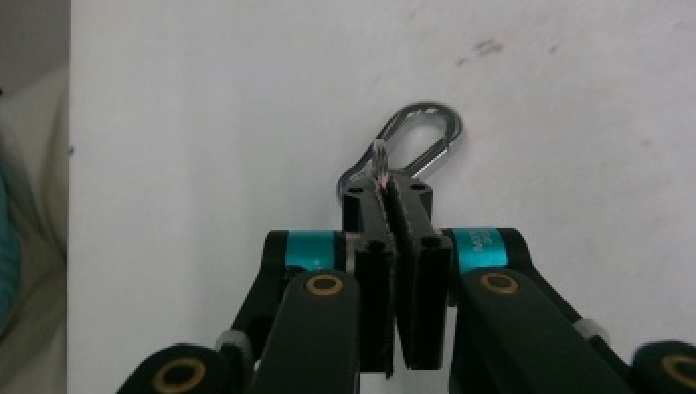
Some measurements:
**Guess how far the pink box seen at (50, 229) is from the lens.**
not in view

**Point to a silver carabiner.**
(415, 142)

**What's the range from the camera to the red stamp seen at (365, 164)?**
not in frame

